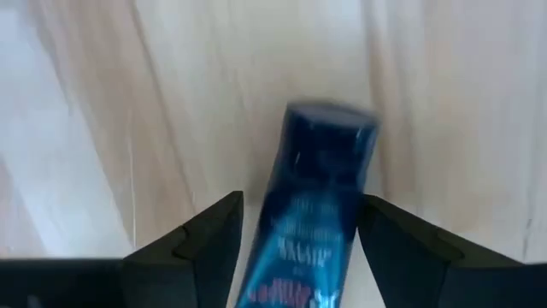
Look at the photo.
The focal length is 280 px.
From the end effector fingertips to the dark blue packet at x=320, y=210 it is 2.4 cm.
